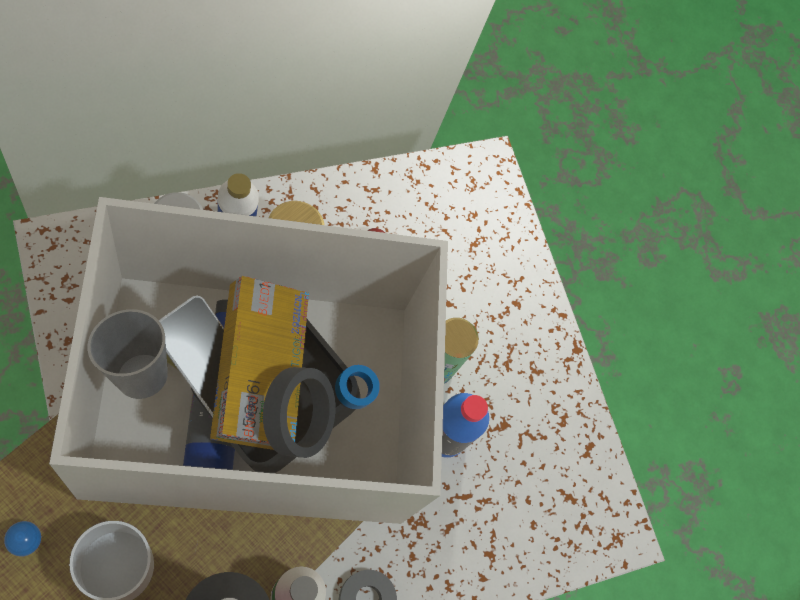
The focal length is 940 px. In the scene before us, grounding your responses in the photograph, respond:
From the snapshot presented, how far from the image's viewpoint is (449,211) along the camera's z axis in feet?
4.51

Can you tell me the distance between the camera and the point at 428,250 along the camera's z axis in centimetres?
111.3

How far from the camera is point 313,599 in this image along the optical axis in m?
1.02

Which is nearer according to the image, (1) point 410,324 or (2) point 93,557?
(2) point 93,557

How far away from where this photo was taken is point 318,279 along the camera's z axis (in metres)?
1.21

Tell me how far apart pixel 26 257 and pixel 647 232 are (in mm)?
1760

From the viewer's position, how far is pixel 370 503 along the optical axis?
3.485 ft

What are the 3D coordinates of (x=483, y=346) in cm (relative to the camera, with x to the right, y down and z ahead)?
(11.7, 6.5, 130.8)

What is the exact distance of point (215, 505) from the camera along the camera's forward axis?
1.13 meters

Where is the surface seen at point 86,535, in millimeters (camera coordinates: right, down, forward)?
(-353, 266, 1055)

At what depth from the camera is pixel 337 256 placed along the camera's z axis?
1.14 m

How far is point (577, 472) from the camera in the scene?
4.160ft

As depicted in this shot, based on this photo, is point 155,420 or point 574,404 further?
point 574,404

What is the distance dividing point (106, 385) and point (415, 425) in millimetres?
397

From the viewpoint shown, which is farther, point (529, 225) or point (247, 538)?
point (529, 225)

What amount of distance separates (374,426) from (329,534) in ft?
0.49

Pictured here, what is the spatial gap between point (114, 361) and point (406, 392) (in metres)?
0.37

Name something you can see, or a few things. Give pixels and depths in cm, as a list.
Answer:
- cup [130, 352]: 107.0 cm
- box [257, 357]: 105.0 cm
